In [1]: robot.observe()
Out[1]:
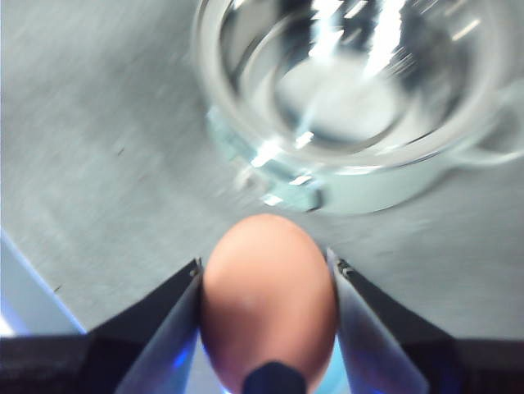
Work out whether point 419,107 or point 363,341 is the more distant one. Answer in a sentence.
It's point 419,107.
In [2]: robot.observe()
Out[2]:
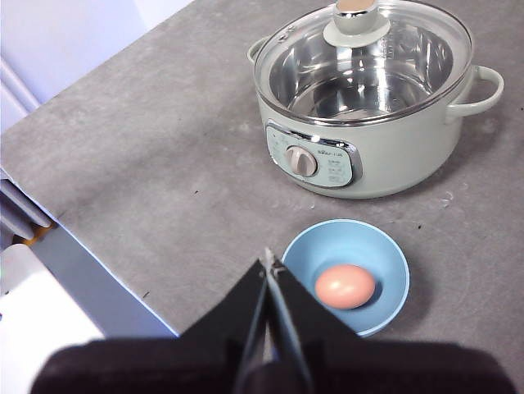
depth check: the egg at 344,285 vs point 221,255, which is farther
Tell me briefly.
Point 221,255, I'd say.
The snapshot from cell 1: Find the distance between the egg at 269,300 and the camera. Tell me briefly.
Close to 4.2 inches.
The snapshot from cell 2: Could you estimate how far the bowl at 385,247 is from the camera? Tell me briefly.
About 14.6 inches.
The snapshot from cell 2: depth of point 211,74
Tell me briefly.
28.4 inches or so.
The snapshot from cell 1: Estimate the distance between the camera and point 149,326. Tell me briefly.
3.4 inches from the camera.
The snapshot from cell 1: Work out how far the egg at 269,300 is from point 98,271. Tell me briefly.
Close to 12.9 inches.
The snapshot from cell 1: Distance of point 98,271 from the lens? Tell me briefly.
14.9 inches.
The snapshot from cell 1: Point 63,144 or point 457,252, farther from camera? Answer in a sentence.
That would be point 63,144.
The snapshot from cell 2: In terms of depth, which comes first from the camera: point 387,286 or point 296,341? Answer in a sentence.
Point 296,341 is closer to the camera.
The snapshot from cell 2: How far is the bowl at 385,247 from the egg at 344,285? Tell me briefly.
About 2.2 inches.
